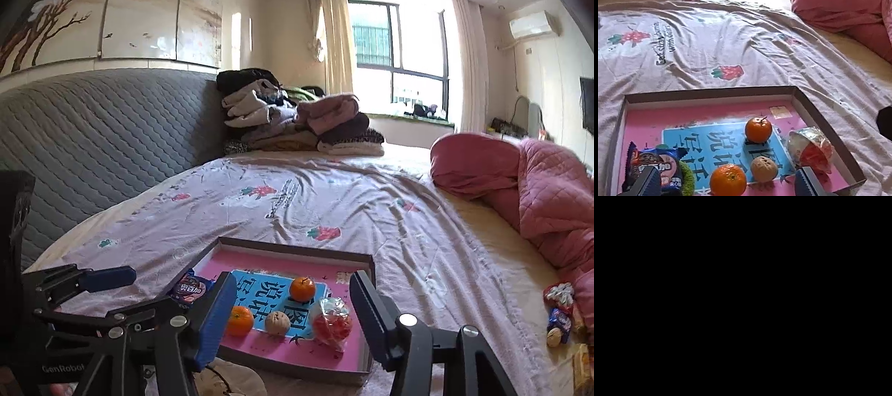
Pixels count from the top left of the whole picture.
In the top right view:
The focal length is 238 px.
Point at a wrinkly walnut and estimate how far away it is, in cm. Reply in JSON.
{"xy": [763, 169], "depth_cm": 26.7}
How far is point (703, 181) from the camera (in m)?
0.274
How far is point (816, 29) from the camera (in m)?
0.831
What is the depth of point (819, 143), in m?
0.272
